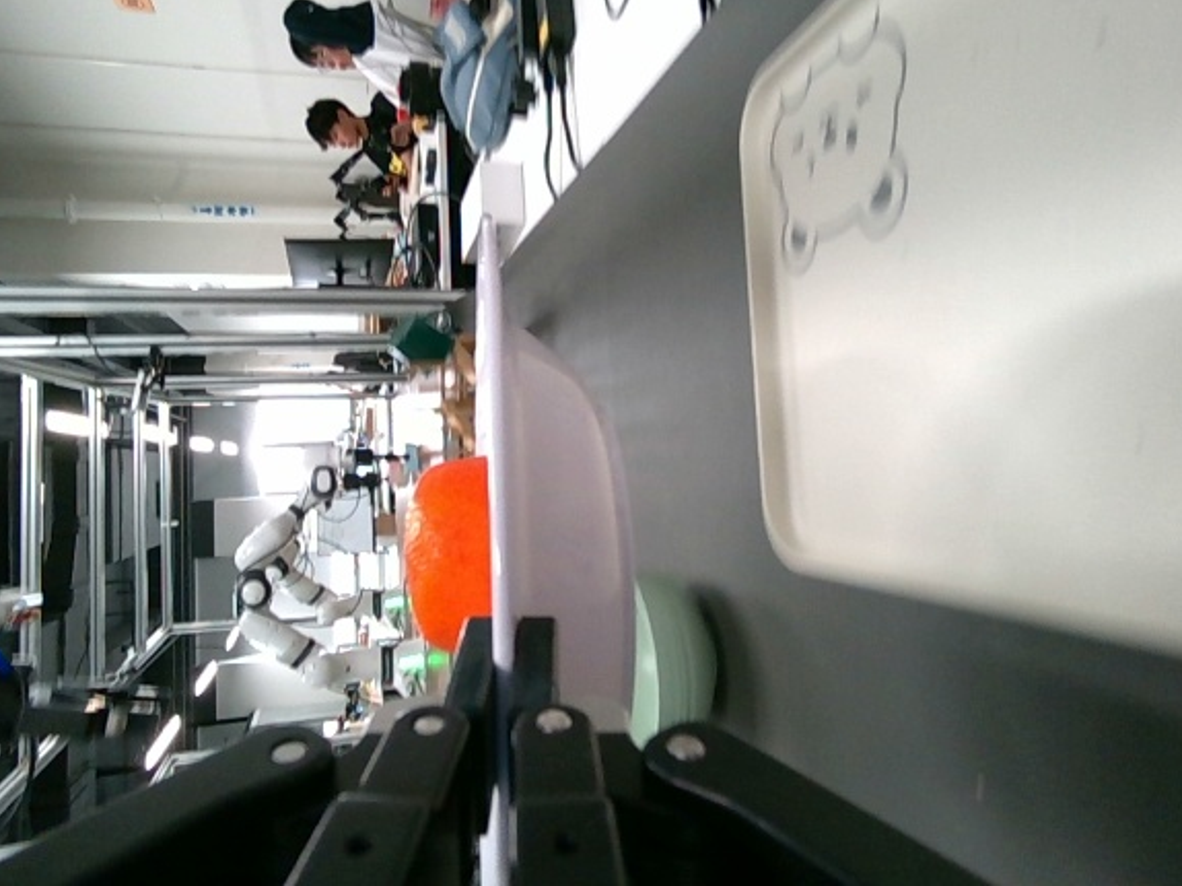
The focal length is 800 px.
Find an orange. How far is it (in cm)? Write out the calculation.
Location: (447, 524)
Edge pixels: (446, 462), (446, 650)
Apparent size = 650 - 462 = 188 px
True size ≈ 5.9 cm
Distance = focal length · true size / apparent size = 800 · 5.9 / 188 = 25.1 cm
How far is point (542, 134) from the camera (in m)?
1.021
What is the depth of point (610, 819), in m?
0.090
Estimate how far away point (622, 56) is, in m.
0.721
